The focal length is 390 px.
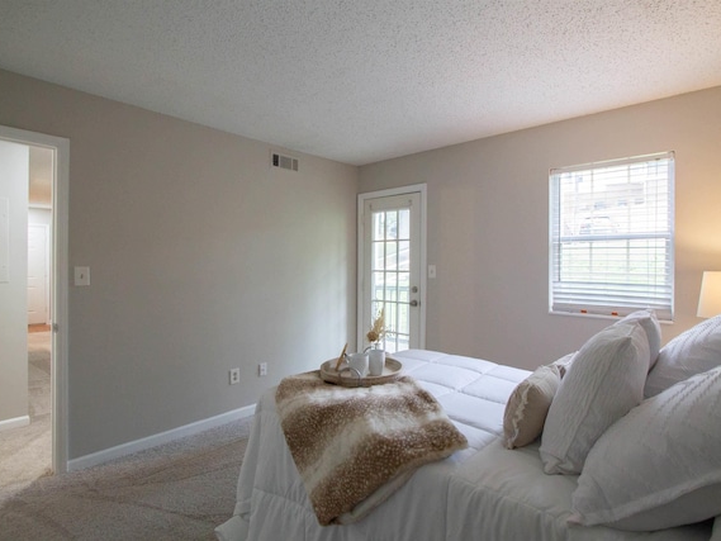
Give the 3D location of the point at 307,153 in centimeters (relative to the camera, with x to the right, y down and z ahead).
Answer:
(-53, -117, 391)

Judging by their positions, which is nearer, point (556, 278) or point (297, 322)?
point (556, 278)

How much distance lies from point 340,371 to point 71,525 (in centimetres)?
155

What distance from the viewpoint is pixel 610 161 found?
2788 millimetres

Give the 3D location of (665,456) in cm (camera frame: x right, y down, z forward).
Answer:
(69, 42, 87)

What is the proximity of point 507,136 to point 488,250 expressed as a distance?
98 cm

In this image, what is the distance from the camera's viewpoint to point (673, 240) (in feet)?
8.43

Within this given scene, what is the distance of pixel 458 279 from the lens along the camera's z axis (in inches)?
141

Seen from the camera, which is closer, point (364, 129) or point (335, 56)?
point (335, 56)

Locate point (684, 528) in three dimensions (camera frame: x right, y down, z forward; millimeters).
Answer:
(767, 610, 902)

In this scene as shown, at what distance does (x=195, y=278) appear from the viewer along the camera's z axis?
10.2 ft

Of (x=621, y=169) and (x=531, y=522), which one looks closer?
(x=531, y=522)

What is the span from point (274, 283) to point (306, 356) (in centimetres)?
85

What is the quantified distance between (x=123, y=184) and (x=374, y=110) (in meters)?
1.86

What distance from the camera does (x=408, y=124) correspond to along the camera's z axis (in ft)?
10.3

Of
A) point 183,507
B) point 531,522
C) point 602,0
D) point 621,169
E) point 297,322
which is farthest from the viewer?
point 297,322

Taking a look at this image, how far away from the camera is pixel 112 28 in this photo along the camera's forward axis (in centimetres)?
190

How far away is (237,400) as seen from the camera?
3.37 m

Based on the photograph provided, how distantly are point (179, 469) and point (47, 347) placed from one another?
4919 mm

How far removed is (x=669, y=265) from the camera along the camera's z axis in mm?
2604

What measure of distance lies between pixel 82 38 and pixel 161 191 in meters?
1.10

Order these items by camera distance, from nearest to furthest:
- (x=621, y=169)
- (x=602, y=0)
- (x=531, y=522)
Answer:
(x=531, y=522) → (x=602, y=0) → (x=621, y=169)

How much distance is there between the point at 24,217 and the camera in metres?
3.32
